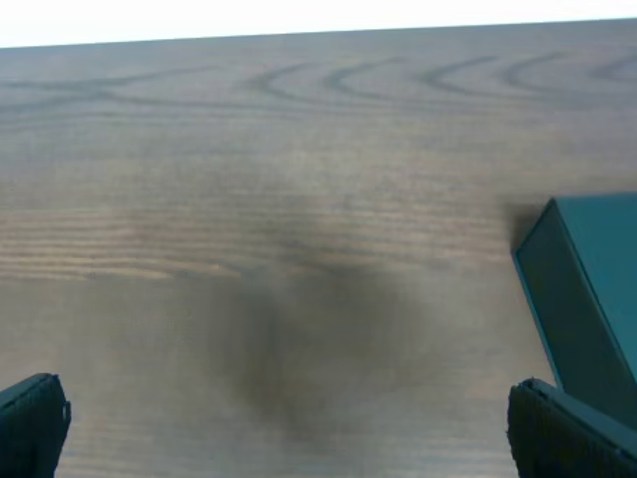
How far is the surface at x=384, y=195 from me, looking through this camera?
44.2 cm

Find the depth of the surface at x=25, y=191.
44.5 cm

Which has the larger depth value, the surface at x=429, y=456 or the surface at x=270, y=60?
the surface at x=270, y=60

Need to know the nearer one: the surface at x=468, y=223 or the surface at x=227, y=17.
the surface at x=468, y=223

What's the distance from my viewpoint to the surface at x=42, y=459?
8.4 cm

